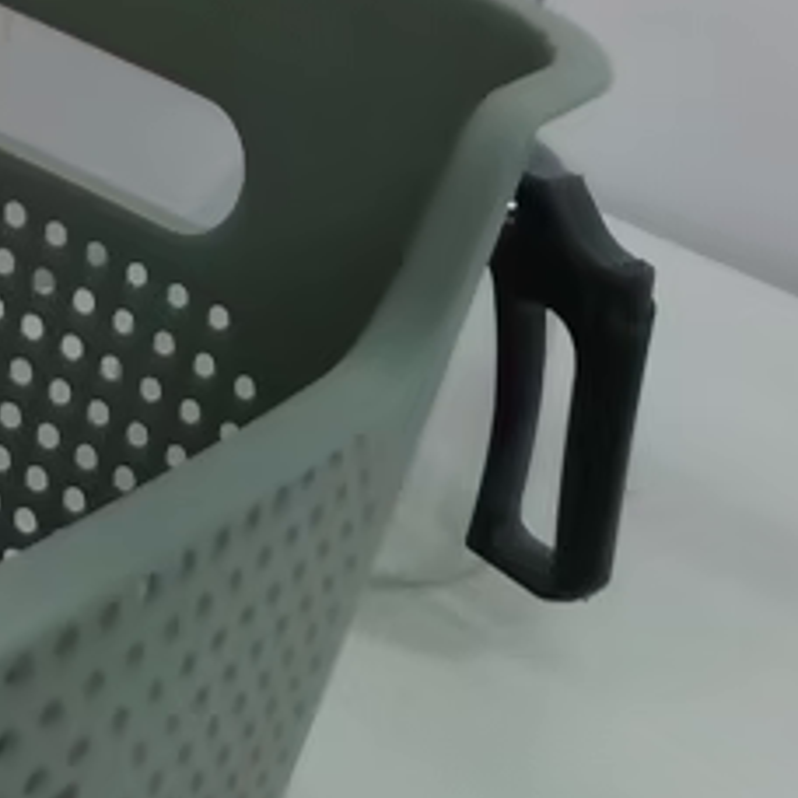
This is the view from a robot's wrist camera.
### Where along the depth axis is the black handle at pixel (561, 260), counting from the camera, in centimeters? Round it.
54 cm or so.

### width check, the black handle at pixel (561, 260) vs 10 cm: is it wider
no

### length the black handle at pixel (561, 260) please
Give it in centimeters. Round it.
11 cm, roughly.

